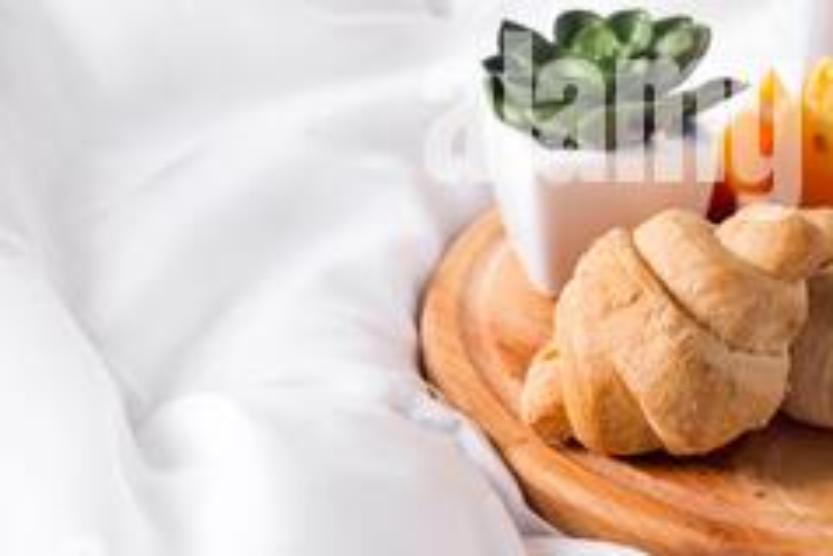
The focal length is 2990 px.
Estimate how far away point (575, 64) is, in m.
0.965
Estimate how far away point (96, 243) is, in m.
0.997
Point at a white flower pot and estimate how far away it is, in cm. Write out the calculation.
Location: (589, 190)
Opposite edges: (502, 208), (715, 166)
Size in the image = √((715 − 502)² + (208 − 166)²) = 217 px
True size ≈ 7.1 cm
Depth = focal length × true size ÷ size in the image = 2990 × 7.1 ÷ 217 = 97.8 cm
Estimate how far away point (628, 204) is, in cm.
97.8
